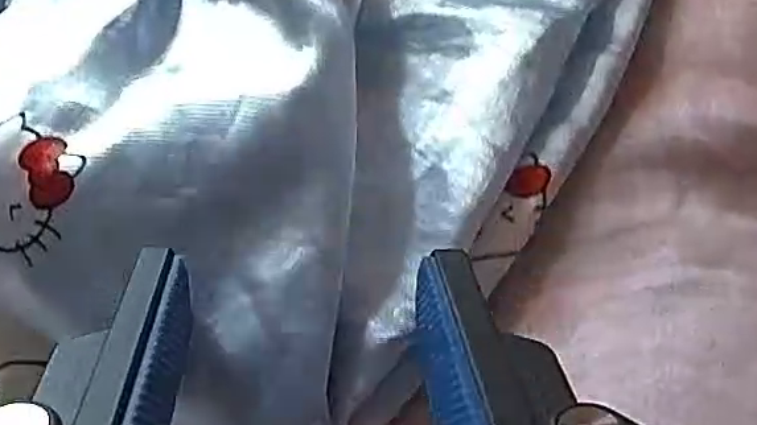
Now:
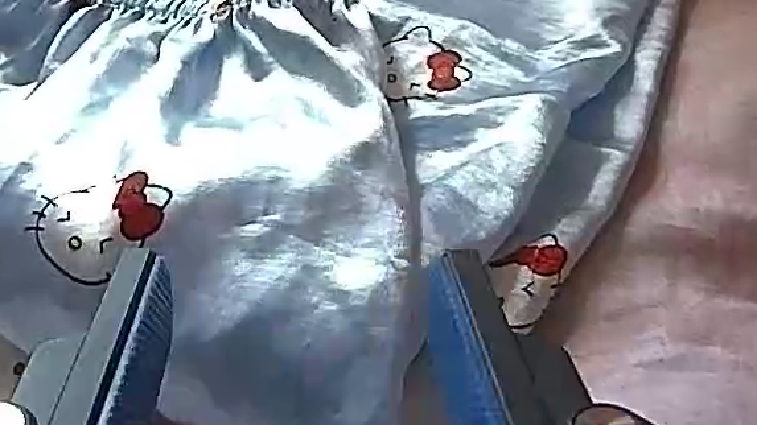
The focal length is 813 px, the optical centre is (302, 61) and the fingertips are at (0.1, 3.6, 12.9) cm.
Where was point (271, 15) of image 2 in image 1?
out of view
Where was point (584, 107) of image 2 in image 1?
[581, 6]
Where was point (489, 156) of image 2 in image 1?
[481, 61]
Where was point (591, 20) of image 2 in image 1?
out of view
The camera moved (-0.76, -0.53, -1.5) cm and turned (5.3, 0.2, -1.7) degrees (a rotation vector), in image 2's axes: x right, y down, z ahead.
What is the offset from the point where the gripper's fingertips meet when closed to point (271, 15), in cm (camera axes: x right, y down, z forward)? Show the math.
Same point in image 1: out of view, so can't triangulate
Estimated depth ≈ 21.2 cm
Right of the camera = (x - centre x) × depth / focal length = (271 - 302) × 21.2 / 813 = -0.8 cm
Down from the camera = (y - centre y) × depth / focal length = (15 - 61) × 21.2 / 813 = -1.2 cm
From the fingertips = (right, down, depth) - fingertips = (-0.8, -1.2, 21.2) - (0.1, 3.6, 12.9) = (-0.9, -4.8, 8.3) cm
Between the fingers? no
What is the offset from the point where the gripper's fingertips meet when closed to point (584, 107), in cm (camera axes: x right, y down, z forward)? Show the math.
Same point in image 1: (581, 6)
Lens distortion: too large to triangulate
Estimated depth ≈ 19.1 cm
Right of the camera ≈ 6.9 cm
Down from the camera ≈ 1.1 cm
From the fingertips = (right, down, depth) - fingertips = (6.9, 1.1, 19.1) - (0.1, 3.6, 12.9) = (6.8, -2.5, 6.2) cm
Between the fingers? no
